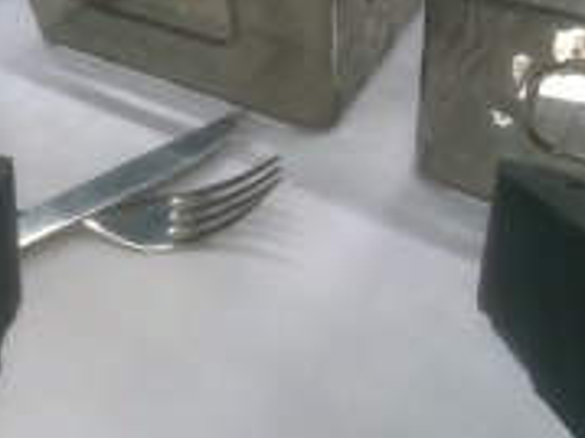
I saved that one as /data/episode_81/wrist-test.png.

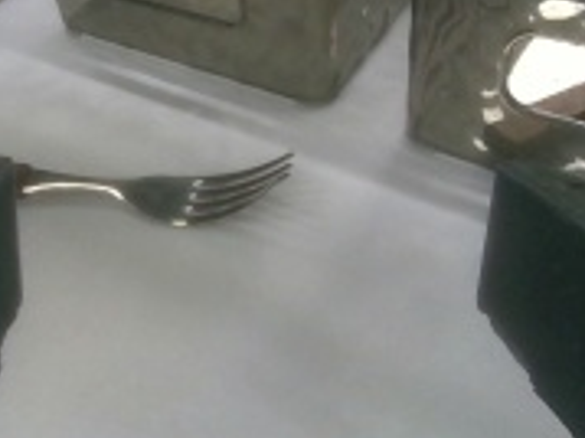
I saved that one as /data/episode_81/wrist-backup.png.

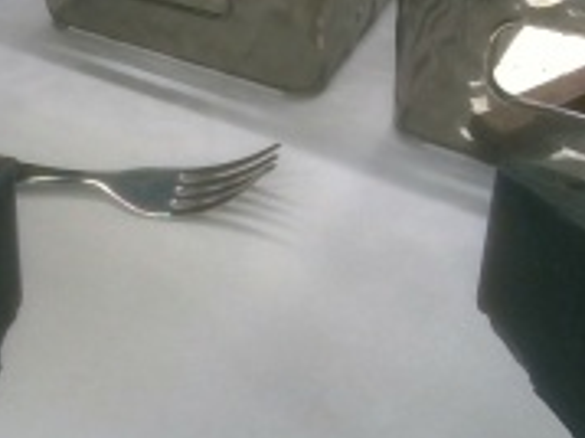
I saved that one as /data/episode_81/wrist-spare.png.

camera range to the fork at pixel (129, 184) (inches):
10.3
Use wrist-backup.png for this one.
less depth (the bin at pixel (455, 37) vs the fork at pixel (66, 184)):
bin
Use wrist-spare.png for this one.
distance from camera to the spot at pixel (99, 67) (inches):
12.3
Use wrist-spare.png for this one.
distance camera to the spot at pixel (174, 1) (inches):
11.7
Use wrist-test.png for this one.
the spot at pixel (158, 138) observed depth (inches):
10.6
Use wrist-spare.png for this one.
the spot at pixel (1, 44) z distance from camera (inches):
13.0
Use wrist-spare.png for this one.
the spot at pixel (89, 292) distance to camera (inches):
9.2
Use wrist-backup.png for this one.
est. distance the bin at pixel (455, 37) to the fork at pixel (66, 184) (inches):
5.9
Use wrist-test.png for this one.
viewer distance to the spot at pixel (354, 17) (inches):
9.6
